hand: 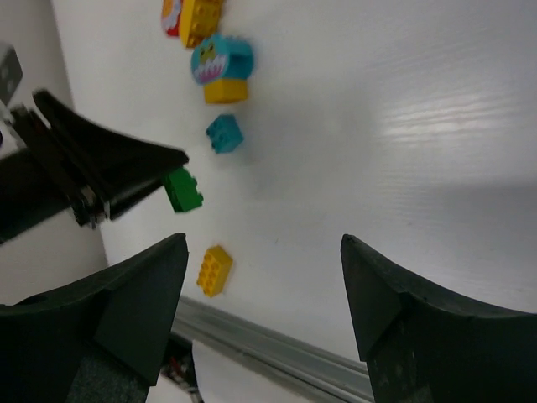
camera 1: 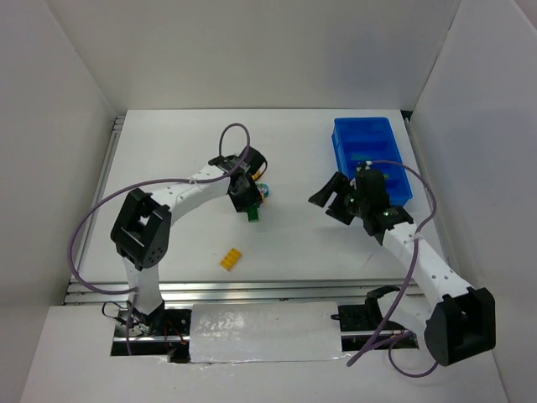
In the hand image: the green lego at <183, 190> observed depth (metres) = 0.31
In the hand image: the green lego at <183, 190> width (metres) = 0.03
